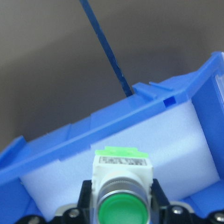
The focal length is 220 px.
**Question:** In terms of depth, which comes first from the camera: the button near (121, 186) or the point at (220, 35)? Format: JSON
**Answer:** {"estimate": "button near (121, 186)"}

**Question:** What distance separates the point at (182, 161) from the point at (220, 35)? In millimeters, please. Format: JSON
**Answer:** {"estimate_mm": 194}

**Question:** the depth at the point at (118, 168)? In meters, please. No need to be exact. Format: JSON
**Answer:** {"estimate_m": 0.14}

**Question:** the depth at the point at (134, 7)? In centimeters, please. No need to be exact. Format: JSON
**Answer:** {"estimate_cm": 30}

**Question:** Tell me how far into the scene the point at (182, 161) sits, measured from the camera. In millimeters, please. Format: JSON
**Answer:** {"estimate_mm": 324}

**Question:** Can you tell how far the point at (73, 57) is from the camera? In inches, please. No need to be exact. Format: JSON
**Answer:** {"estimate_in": 12}

